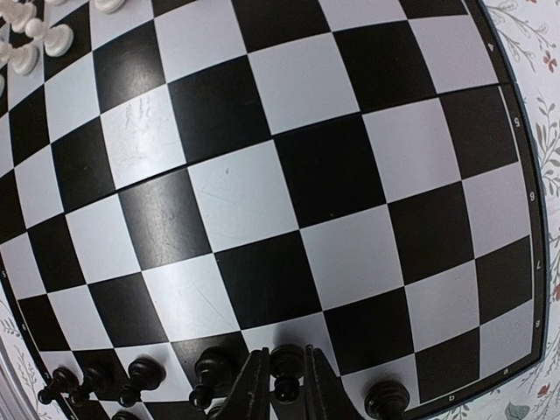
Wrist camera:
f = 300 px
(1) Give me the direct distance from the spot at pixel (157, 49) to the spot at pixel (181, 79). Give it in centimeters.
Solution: ~1.8 centimeters
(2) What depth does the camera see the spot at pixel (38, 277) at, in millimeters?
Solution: 110 millimeters, roughly.
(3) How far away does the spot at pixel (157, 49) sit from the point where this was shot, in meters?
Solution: I'd estimate 0.097 meters.
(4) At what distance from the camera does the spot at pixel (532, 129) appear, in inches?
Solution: Estimated at 4.2 inches.
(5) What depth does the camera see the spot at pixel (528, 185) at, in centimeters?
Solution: That's 9.5 centimeters.
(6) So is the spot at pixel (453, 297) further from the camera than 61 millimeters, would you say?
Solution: yep
